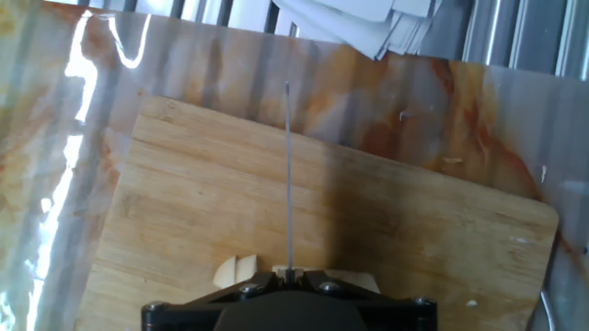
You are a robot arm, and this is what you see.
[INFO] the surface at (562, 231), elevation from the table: 0 inches.
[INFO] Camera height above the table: 13 inches.
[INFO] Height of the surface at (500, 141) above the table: 0 inches.
